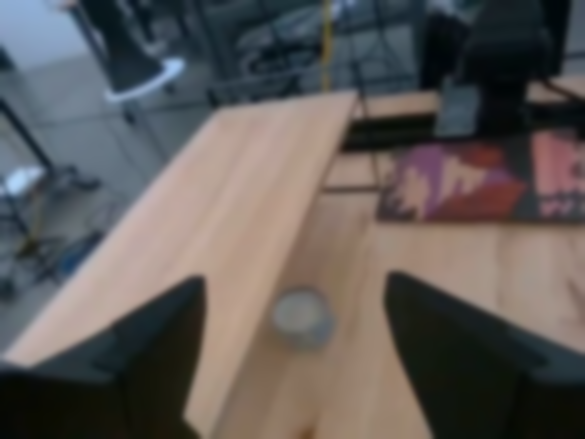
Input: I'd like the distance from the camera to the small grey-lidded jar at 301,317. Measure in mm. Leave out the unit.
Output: 381
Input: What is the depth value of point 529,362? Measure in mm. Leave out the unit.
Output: 62
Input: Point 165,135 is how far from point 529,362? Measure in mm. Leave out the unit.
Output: 3020
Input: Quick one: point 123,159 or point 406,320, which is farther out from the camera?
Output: point 123,159
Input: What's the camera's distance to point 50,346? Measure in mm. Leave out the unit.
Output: 277
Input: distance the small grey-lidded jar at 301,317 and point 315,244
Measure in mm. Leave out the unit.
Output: 137
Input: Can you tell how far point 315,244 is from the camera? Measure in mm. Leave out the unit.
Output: 501
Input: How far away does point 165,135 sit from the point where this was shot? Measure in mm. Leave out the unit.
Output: 2848
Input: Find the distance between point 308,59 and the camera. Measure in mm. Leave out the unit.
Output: 3181
